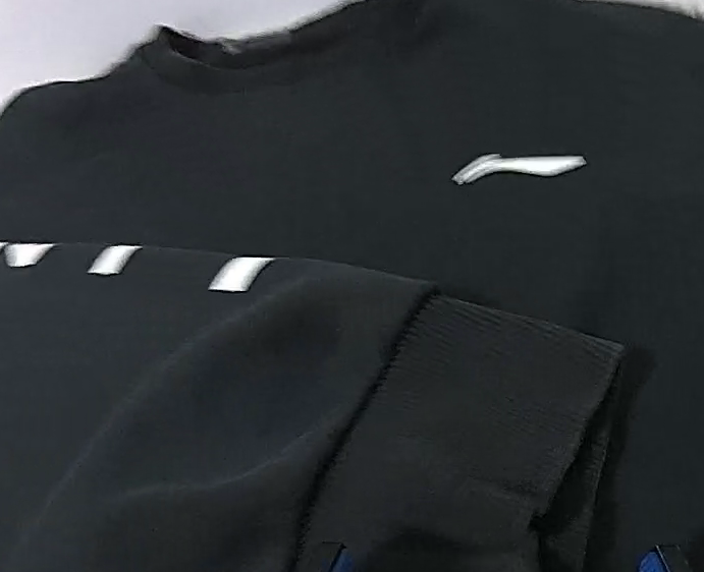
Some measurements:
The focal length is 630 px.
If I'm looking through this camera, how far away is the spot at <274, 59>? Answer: The z-distance from the camera to the spot at <274, 59> is 29.9 centimetres.
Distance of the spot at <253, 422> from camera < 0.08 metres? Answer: no
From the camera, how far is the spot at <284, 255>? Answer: In camera coordinates, the spot at <284, 255> has a depth of 20.4 centimetres.
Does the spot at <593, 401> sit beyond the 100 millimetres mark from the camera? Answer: yes
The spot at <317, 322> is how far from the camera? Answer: The spot at <317, 322> is at a depth of 17.3 centimetres.
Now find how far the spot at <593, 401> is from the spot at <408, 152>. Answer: Straight-line distance, the spot at <408, 152> to the spot at <593, 401>: 12.4 centimetres.
